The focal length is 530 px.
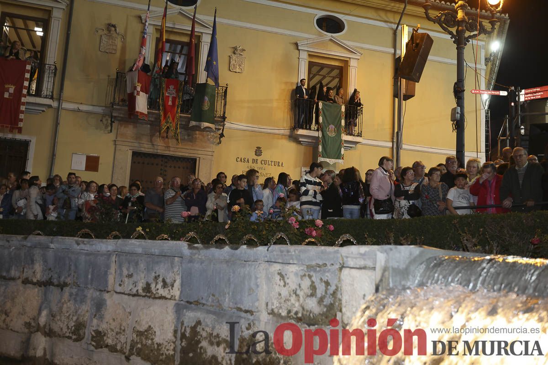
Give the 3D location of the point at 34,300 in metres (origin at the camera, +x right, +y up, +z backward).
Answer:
(-2.43, -1.21, -5.41)

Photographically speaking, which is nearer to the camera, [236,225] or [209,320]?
[209,320]

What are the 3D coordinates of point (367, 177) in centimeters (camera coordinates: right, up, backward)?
(157, 9, -891)

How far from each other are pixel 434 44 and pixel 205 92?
7.85 metres

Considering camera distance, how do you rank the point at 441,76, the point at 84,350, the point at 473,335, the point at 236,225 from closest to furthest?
the point at 473,335 < the point at 84,350 < the point at 236,225 < the point at 441,76

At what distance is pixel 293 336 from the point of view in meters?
3.13

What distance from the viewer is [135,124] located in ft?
47.0

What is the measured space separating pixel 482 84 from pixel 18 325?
16.0 metres

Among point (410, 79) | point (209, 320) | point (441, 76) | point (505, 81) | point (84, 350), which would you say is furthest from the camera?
point (505, 81)

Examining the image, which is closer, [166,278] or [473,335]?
[473,335]

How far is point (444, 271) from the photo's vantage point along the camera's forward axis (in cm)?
258

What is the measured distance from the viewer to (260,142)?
49.8 feet

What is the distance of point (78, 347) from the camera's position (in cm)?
484

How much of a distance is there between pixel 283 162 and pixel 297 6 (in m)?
4.78

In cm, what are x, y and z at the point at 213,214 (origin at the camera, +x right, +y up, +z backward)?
(-100, -53, -878)

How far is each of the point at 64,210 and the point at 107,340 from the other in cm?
707

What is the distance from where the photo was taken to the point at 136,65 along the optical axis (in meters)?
13.8

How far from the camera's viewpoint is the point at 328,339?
2.91 meters

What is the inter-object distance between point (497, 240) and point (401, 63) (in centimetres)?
692

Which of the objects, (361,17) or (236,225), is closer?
(236,225)

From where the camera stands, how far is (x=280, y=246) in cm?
332

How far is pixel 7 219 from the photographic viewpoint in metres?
8.30

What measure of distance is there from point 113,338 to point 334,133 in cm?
1143
